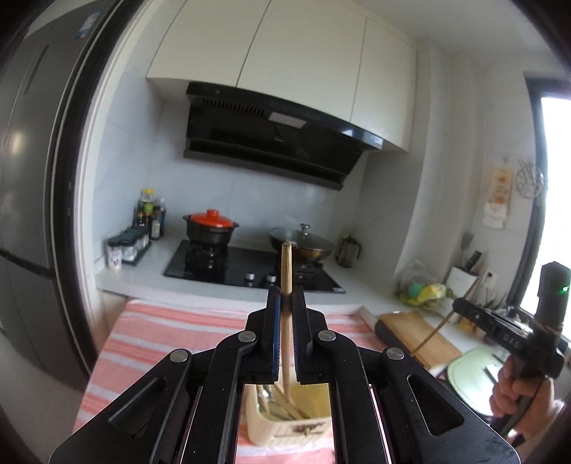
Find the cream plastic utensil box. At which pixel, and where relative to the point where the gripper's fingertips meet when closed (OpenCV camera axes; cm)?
[282,425], offset (-0.2, 25.0, 11.0)

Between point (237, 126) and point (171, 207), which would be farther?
point (171, 207)

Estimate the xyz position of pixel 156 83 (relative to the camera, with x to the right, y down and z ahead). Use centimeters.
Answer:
(-52.6, -63.2, 63.5)

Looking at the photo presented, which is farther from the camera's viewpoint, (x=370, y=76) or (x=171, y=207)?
(x=171, y=207)

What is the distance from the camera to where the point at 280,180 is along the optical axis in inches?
47.67

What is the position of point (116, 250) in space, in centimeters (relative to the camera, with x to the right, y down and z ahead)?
(-57.5, 4.7, 59.8)

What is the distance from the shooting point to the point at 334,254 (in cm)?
140.1

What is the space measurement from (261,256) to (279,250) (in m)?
0.193

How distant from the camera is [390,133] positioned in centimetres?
89.5

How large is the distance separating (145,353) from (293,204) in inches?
41.70

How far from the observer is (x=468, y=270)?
0.752 metres

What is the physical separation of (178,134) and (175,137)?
1.11 inches

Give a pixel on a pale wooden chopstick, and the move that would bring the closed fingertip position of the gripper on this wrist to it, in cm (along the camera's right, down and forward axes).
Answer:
[286, 271], offset (0.2, -1.2, 0.7)

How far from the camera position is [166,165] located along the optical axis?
3.338 feet

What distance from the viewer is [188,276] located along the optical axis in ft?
2.428

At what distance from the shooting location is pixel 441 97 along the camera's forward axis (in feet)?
2.565

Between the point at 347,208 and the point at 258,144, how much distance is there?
701 mm

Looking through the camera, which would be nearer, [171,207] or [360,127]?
[360,127]

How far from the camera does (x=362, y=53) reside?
74.2cm
